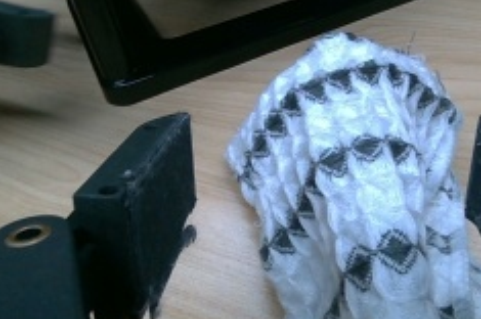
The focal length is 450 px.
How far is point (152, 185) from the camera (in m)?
0.080
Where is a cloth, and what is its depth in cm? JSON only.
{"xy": [363, 180], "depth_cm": 12.5}
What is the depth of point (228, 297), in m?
0.160
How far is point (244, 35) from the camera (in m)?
0.254
